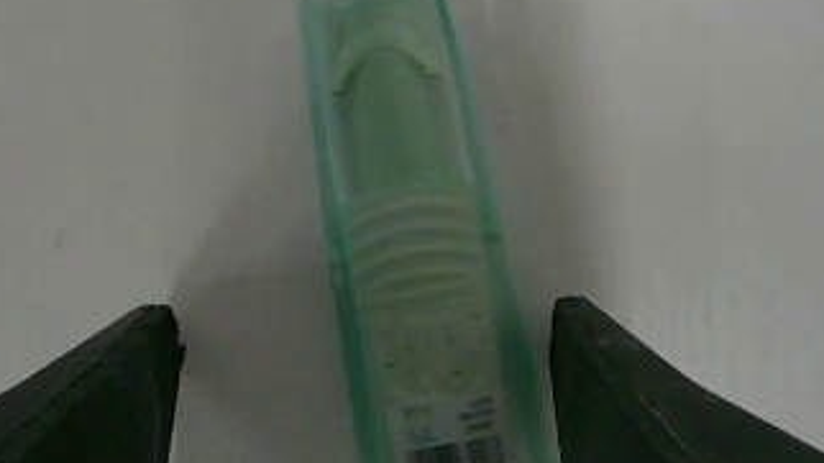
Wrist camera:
Question: State the lateral offset of the translucent green tube located at <408, 239> with respect to the gripper tips.
Answer: Right 0.006 m.

Question: If I'm looking through this camera, how far away is the translucent green tube located at <408, 239>?
Answer: 0.137 m.

